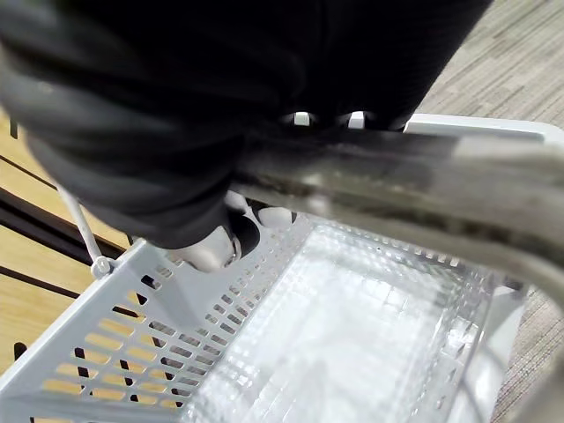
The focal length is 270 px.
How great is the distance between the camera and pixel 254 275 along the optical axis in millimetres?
327

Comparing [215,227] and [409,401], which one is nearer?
[215,227]

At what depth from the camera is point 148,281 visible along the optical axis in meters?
0.24

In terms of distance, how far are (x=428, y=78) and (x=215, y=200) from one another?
0.222 feet

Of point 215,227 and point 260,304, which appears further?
point 260,304

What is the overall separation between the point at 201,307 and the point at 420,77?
0.28 metres

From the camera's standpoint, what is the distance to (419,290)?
0.31 m

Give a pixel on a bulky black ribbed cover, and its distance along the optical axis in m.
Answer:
[151, 115], 0.049 m

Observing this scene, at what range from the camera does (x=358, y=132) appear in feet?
0.22

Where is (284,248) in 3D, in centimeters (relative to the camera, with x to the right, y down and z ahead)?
(1.2, 3.6, 35.4)

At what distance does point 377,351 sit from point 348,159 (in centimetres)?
29.8

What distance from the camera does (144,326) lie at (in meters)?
0.24

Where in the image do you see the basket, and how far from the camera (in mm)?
(115, 352), 224 mm

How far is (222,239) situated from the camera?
0.10m

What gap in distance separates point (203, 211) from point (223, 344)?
29.5cm

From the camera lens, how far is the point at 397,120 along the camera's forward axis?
84 mm

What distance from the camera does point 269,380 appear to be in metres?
0.31

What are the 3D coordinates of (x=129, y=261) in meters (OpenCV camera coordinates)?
(-0.119, 0.032, 0.217)

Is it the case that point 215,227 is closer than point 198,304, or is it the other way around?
point 215,227
